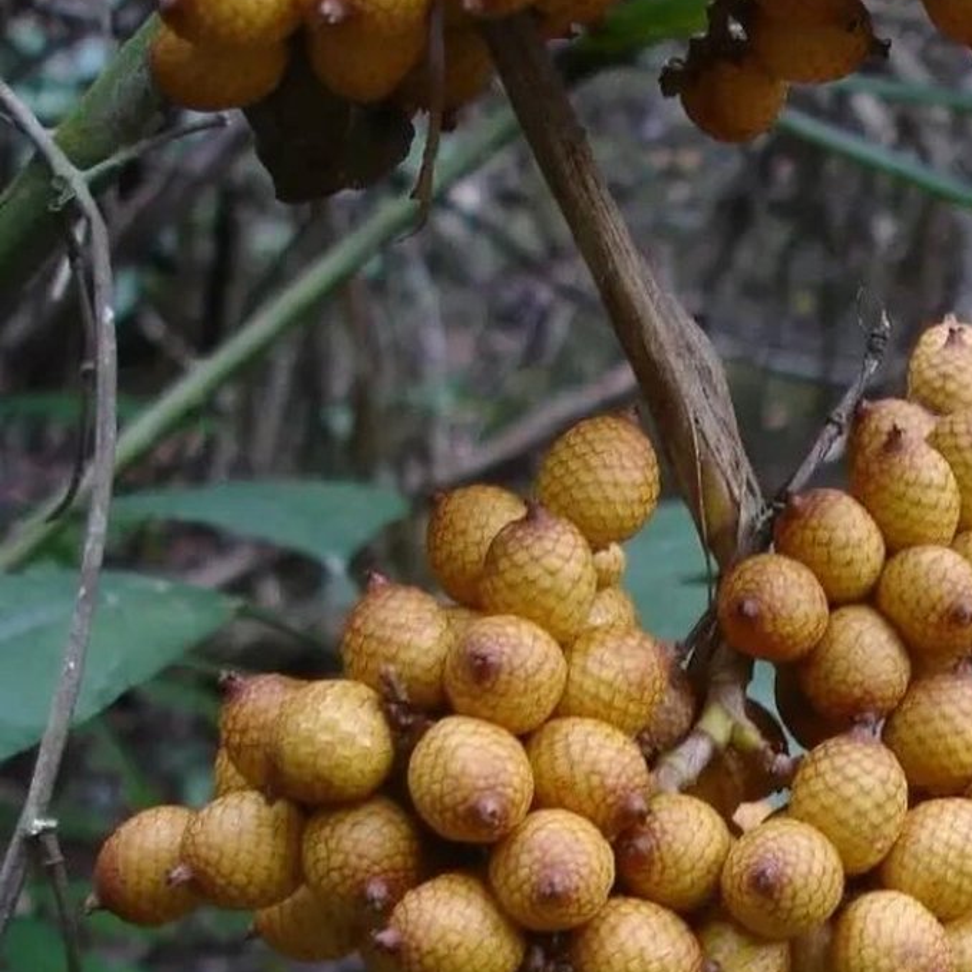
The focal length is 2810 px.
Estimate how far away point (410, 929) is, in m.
0.357
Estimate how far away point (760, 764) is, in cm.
38.6
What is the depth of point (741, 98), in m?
0.379
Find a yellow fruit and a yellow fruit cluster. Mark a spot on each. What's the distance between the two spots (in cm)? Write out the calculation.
Yellow fruit: pixel (215, 70), depth ≈ 34.9 cm
Yellow fruit cluster: pixel (820, 896), depth ≈ 36.4 cm
Offset across the image ≈ 12.8 cm
Depth offset = 36.4 - 34.9 = 1.5 cm
Straight-line distance = sqrt(offset across the image^2 + depth offset^2) = sqrt(12.8^2 + 1.5^2) = 12.9 cm
